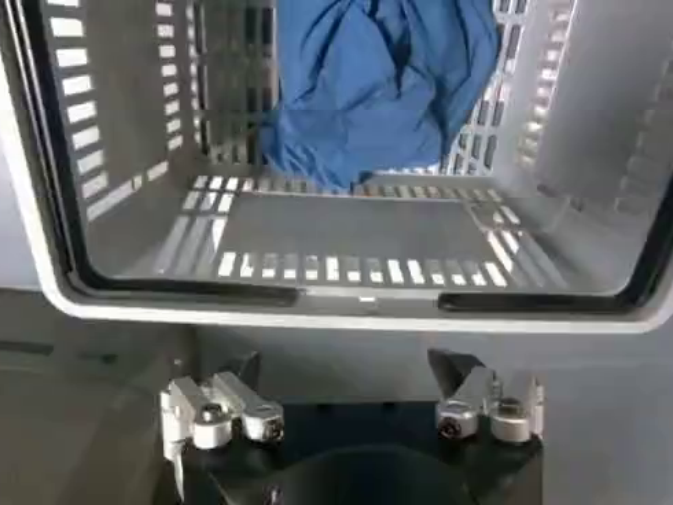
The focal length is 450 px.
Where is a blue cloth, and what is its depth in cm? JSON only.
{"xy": [388, 62], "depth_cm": 37.6}
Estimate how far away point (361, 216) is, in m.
0.44
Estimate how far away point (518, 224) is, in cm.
44.1
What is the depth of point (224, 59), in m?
0.46
